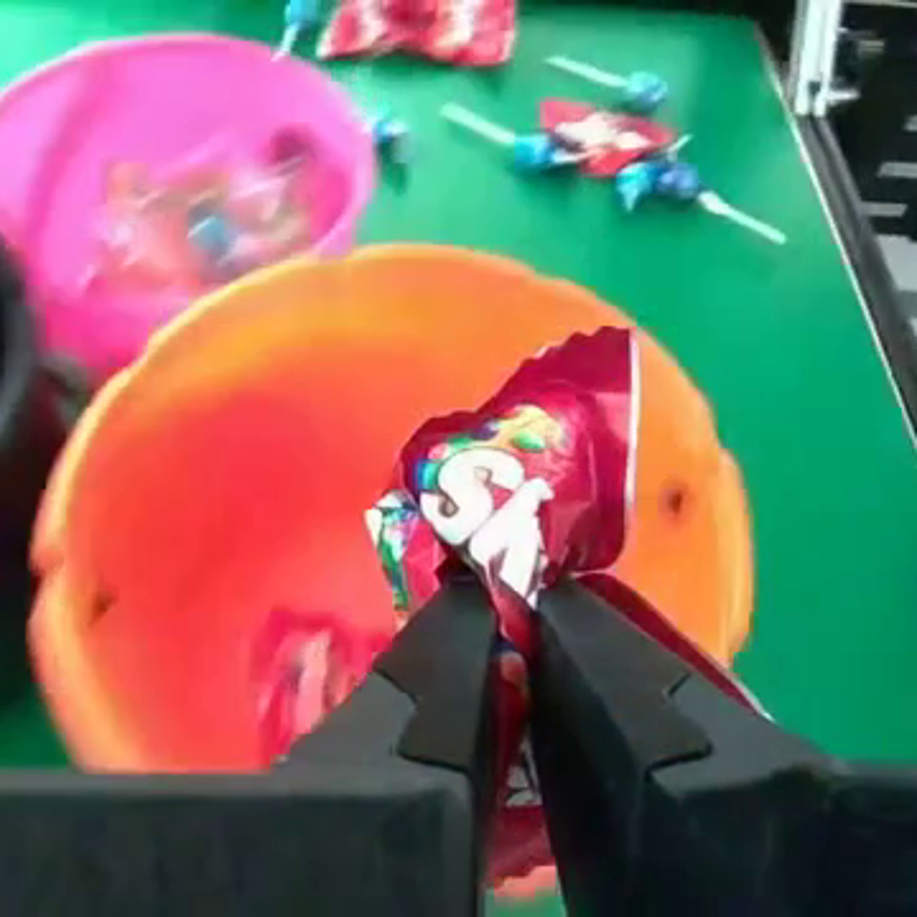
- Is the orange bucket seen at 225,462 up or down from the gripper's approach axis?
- Down.
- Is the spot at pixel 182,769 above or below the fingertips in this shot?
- Below.
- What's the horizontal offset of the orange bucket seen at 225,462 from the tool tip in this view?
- 8.1 centimetres to the left.
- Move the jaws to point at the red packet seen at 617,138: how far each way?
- 9.3 centimetres to the right and 7.1 centimetres up.
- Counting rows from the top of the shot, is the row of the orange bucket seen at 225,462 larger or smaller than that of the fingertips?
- Smaller.
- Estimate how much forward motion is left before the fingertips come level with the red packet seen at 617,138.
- 42.3 centimetres.
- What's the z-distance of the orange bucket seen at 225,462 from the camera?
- 27.1 centimetres.
